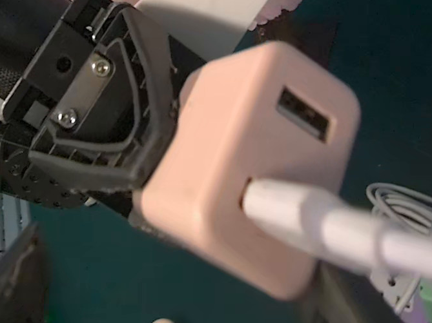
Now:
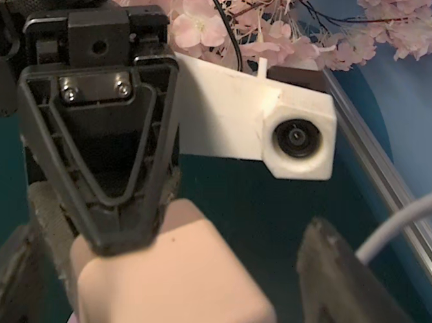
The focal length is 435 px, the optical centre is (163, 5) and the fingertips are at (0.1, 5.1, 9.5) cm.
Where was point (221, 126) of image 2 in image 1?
[213, 13]
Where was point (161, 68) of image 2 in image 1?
[116, 20]
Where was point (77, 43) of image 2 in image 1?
[44, 80]
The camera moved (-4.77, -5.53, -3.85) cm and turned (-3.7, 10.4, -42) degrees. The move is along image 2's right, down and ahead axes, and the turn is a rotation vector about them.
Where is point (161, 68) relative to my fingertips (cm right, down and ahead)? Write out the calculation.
In image 1: (116, 20)
Lens distortion: small
With the camera's turn undone = (116, 20) rotated by (3.7, -10.4, 42) degrees = (53, -71)
Parallax in y = -71 - 68 = -139 px
Pixels from centre = -71 - 5 = -76 px
Depth = (focal length · move down - pixels from centre · move ahead) / parallax = (435 · (-5.53) - (-76) · (-3.85)) / (-139) = (-2405.55 - 292.6) / (-139) = -2698.15 / (-139) = 19.4 cm
Right of the camera ≈ -0.1 cm
Down from the camera ≈ 2.6 cm
Offset = (right, down, depth) - fingertips = (-0.1, 2.6, 19.4) - (0.1, 5.1, 9.5) = (-0.2, -2.5, 9.9) cm
Would closing now pinch that exact spot? no
